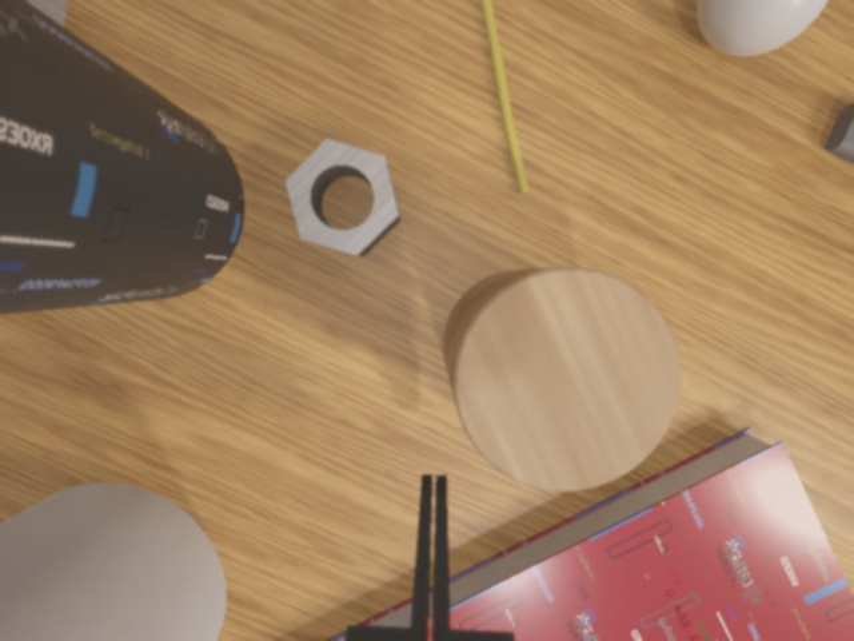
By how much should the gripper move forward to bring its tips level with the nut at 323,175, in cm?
Around 3.7 cm forward.
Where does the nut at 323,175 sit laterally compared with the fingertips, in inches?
1.4 in left.
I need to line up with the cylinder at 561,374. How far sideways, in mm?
30 mm right or so.
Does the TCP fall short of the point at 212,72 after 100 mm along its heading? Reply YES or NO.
NO.
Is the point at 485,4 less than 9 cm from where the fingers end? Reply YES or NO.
NO.
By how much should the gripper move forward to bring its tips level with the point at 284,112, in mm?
Around 53 mm forward.
